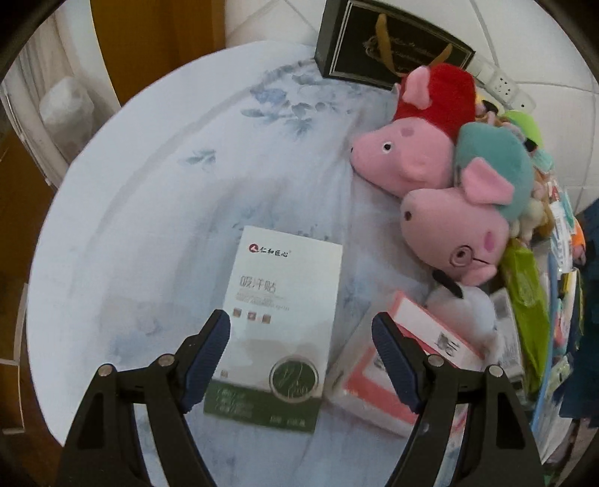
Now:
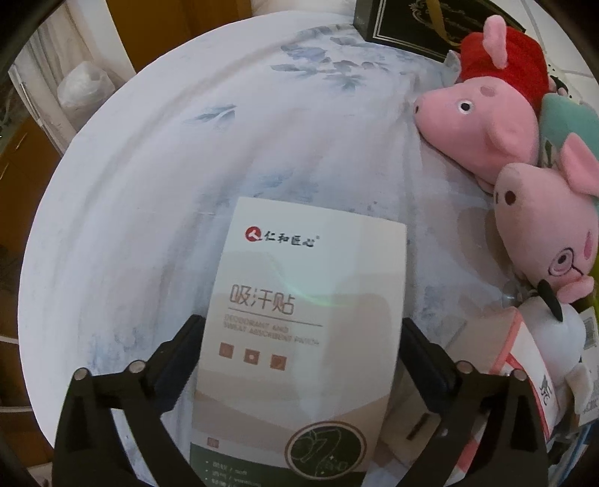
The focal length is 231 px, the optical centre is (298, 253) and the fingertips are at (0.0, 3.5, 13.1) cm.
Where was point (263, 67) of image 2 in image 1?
[236, 111]
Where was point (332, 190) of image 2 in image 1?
[288, 218]
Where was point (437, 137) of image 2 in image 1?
[365, 171]
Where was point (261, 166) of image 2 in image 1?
[238, 201]
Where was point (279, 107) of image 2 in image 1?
[249, 153]
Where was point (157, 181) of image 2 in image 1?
[162, 211]
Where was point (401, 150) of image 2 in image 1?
[337, 184]
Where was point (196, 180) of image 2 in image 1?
[193, 212]
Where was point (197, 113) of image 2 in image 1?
[186, 155]
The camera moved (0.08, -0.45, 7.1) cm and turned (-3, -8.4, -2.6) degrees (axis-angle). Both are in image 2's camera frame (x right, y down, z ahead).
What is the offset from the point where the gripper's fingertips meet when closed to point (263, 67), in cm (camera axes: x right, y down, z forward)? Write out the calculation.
Match in image 1: (236, 111)
Lens distortion: too large to triangulate
Depth ≈ 18.9 cm
Right of the camera ≈ -3.9 cm
Down from the camera ≈ -20.4 cm
From the fingertips = (right, down, depth) - fingertips = (-3.9, -20.4, 18.9) - (0.0, 3.5, 13.1) = (-3.9, -23.9, 5.8) cm
If I closed now, would that point be between the fingertips? no
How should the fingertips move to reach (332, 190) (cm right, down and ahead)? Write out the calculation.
Match in image 1: (288, 218)
Lens distortion: small
Without the rotation = (288, 218) rotated by (3, 8.4, 2.6) degrees = (324, 206)
Disparity in y = 206 - 190 = 16 px
Pixels from centre = 206 - 253 = -47 px
Depth = (focal length × move down - pixels from centre × move ahead) / disparity = (231 × (-0.45) - (-47) × 7.1) / 16 = (-103.95 - (-333.7)) / 16 = 229.75 / 16 = 14.4 cm
Right of the camera = (x - centre x) × depth / focal length = (332 - 298) × 14.4 / 231 = 2.1 cm
Down from the camera = (y - centre y) × depth / focal length = (190 - 253) × 14.4 / 231 = -3.9 cm
From the fingertips = (right, down, depth) - fingertips = (2.1, -3.9, 14.4) - (0.0, 3.5, 13.1) = (2.1, -7.4, 1.3) cm
If I closed now, would that point be between the fingertips? no
